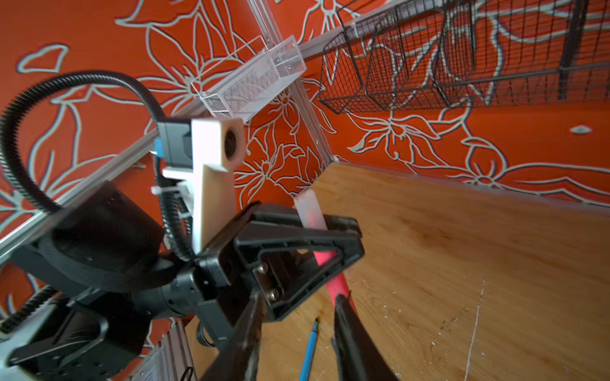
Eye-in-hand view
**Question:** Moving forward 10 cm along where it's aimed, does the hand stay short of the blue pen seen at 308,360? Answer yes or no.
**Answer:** Yes

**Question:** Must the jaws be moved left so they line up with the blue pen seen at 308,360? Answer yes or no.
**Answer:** No

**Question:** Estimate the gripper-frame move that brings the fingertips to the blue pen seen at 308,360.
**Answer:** Right: 2.3 cm, down: 37.9 cm, forward: 16.1 cm

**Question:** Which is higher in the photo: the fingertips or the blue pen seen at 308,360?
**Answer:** The fingertips

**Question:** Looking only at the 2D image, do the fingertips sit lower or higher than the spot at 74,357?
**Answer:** Higher

